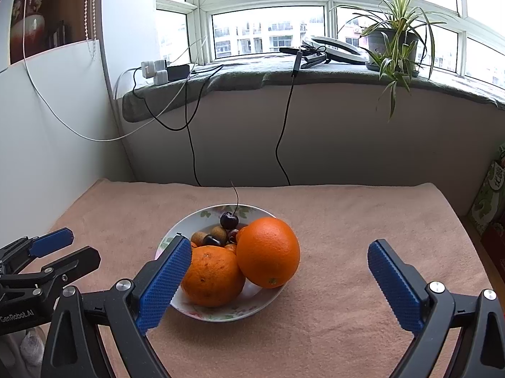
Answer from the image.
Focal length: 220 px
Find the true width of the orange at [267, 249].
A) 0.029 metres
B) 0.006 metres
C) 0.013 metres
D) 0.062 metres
D) 0.062 metres
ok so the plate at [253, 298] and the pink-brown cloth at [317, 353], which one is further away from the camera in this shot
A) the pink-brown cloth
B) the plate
B) the plate
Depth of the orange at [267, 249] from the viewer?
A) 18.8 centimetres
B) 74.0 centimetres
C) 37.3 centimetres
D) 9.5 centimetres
A) 18.8 centimetres
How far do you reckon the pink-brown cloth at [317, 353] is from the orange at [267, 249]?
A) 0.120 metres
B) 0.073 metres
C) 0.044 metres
A) 0.120 metres
